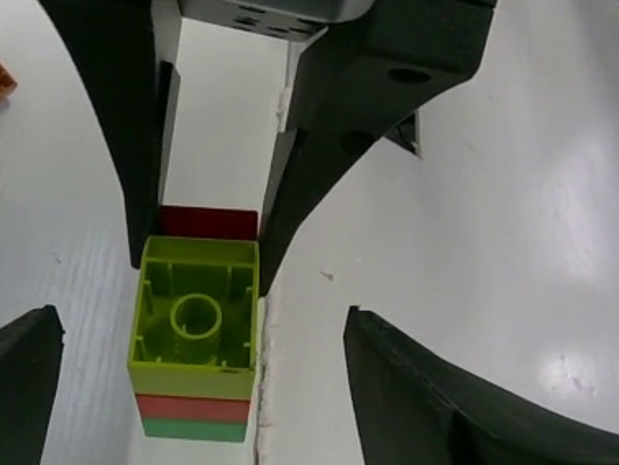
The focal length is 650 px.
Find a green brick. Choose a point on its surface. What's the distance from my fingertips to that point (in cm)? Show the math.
Where the fingertips would meet: at (200, 327), depth ≈ 14.9 cm
Green brick: at (192, 349), depth ≈ 16.4 cm
Forward = object depth - fingertip depth = 16.4 - 14.9 = 1.5 cm
Right of the fingertips ≈ -0.3 cm
Down from the fingertips ≈ 0.7 cm
Total distance = √(forward² + right² + down²) = √(1.5² + (-0.3)² + 0.7²) = 1.7 cm
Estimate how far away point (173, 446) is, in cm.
31.3
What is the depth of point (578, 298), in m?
0.569
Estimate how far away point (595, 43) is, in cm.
76.0
